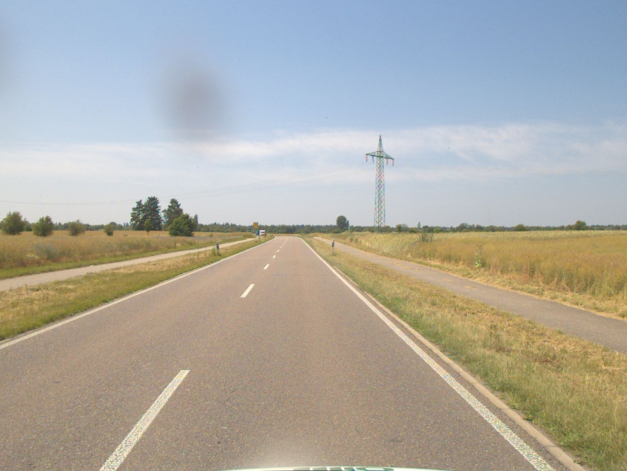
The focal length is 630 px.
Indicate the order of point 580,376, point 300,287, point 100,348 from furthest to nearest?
point 300,287 > point 100,348 > point 580,376

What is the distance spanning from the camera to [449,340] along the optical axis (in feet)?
29.2

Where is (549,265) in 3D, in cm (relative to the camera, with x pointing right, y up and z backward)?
(849, -103, -2283)

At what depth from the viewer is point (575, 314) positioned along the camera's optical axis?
1459cm

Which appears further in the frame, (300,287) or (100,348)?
(300,287)

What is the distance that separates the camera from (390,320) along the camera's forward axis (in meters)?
11.2

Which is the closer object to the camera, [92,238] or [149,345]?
[149,345]

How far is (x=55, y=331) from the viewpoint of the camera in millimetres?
9868

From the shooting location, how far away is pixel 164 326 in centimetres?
1026

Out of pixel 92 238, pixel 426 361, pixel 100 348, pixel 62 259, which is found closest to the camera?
pixel 426 361

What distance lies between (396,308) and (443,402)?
704 cm

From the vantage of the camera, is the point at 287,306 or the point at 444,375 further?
the point at 287,306

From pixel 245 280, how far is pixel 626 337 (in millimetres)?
11491

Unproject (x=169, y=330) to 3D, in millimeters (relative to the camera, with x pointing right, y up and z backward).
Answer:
(-2241, -1410, -9826)

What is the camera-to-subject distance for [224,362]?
7.47m

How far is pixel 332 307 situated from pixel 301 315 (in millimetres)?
1617

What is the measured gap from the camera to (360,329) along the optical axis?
10.1 meters

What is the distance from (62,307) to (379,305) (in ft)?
21.2

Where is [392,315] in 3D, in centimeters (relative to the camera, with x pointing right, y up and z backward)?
(151, -144, -1206)

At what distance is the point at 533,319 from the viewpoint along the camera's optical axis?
42.6 ft

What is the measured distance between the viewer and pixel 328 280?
67.0 feet

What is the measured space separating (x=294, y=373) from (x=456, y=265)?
28928mm

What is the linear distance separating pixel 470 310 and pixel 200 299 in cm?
606
